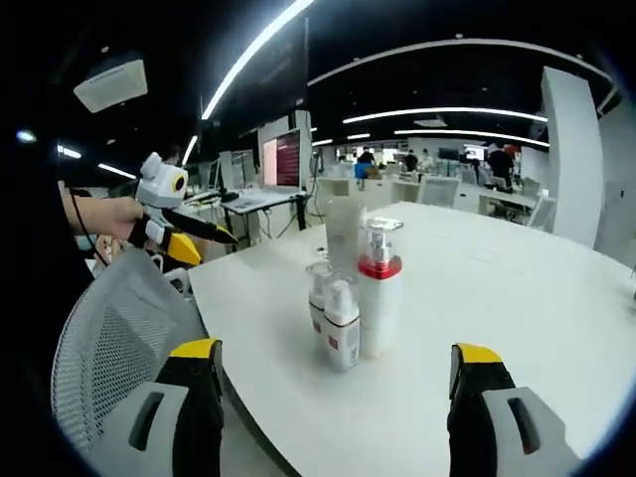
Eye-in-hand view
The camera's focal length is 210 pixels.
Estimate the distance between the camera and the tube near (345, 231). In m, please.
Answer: 0.223m.
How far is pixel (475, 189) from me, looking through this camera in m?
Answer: 2.194m.
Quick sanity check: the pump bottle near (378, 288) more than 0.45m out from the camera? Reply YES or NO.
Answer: NO.
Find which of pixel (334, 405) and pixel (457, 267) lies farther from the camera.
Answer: Pixel (457, 267).
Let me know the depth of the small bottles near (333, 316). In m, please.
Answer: 0.190m.
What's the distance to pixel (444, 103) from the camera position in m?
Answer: 3.435m.
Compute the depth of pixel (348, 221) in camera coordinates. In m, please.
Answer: 0.218m.
